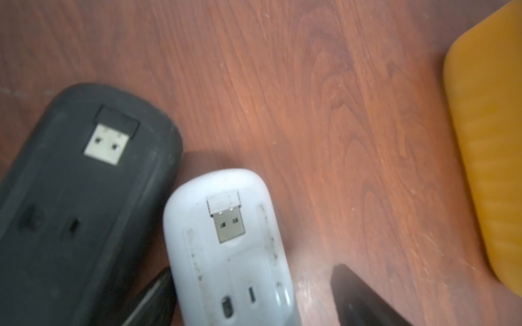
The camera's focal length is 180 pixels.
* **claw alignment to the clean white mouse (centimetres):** 1.3 to the left, then 1.9 up
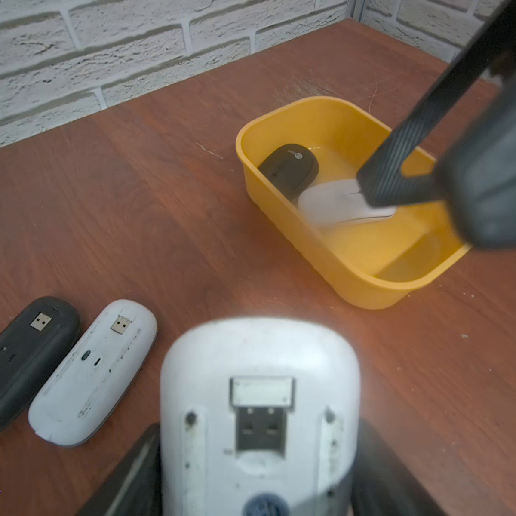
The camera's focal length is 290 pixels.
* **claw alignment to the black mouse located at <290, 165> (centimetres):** 3.5 to the right, then 3.0 up
